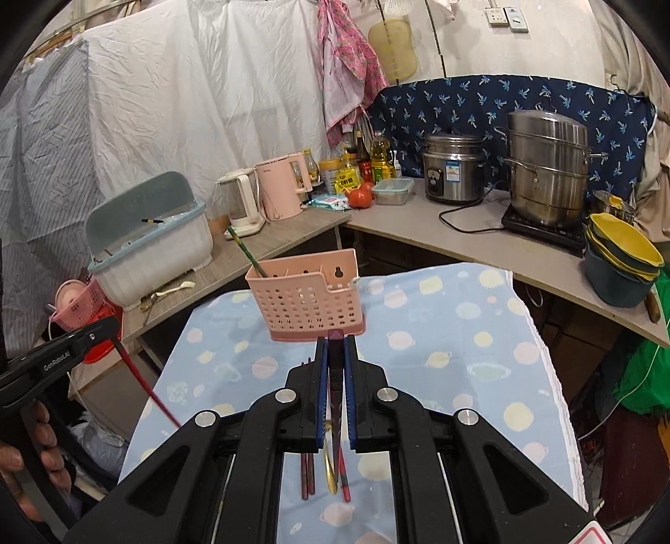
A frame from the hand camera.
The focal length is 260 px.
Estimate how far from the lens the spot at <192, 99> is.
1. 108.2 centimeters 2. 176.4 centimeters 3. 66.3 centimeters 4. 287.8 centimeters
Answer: 3. 66.3 centimeters
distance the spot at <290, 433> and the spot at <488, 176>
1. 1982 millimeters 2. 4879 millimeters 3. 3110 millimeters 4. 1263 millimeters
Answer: 4. 1263 millimeters
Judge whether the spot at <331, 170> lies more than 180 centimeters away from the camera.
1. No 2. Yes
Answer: 1. No
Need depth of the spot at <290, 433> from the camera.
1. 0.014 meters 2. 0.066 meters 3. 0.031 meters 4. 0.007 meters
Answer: 2. 0.066 meters
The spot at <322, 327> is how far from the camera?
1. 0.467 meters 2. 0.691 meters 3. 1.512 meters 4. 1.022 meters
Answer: 1. 0.467 meters
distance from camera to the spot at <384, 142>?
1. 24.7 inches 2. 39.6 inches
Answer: 2. 39.6 inches
